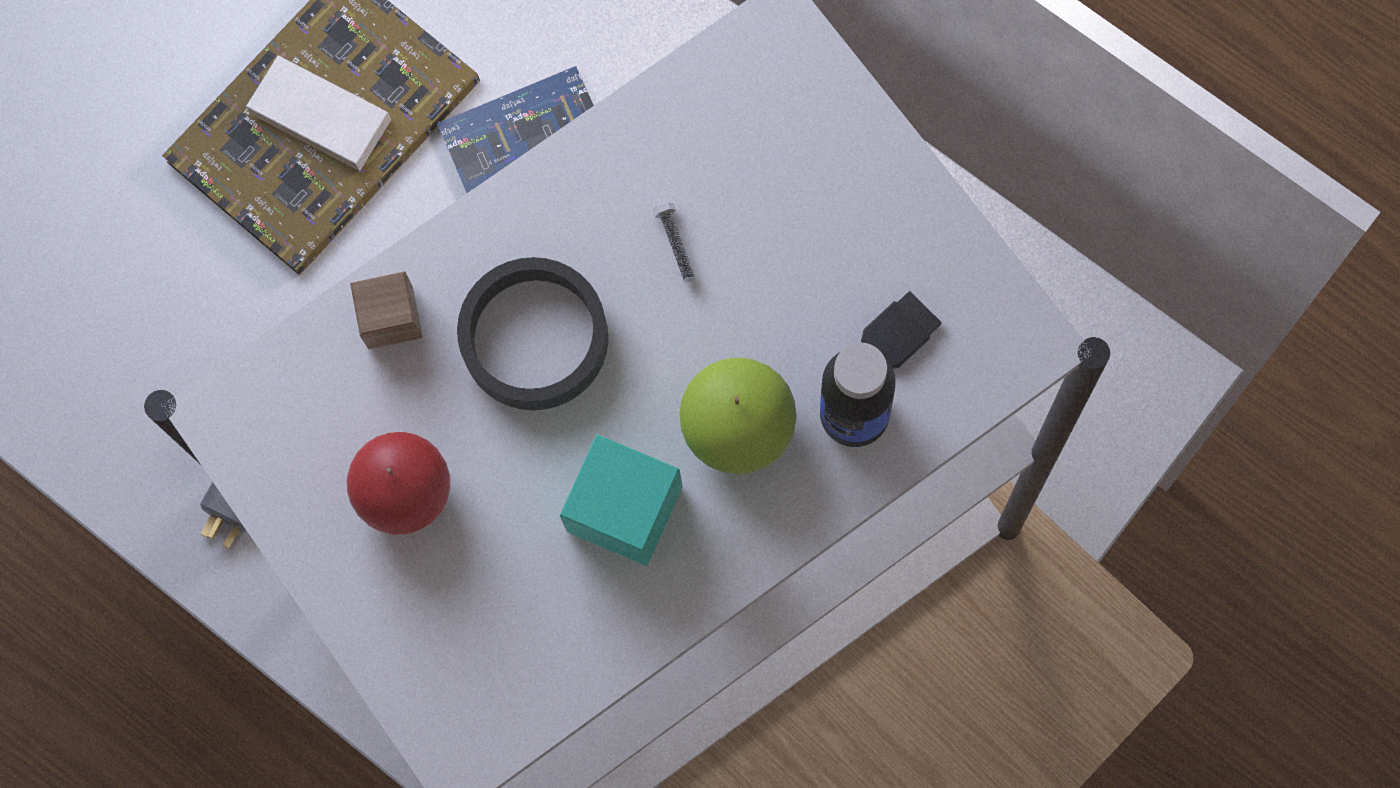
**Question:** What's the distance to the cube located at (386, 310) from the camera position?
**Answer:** Roughly 4.9 feet

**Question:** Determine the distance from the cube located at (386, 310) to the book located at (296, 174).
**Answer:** Roughly 2.3 feet

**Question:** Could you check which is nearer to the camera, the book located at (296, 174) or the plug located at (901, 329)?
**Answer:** The plug

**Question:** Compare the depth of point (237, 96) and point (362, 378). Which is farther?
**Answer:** Point (237, 96)

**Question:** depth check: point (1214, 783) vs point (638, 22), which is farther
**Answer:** Point (1214, 783)

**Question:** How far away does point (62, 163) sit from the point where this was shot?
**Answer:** Roughly 7.1 feet

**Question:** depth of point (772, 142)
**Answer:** Roughly 5.1 feet

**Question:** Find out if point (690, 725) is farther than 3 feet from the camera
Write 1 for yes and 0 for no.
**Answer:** 1

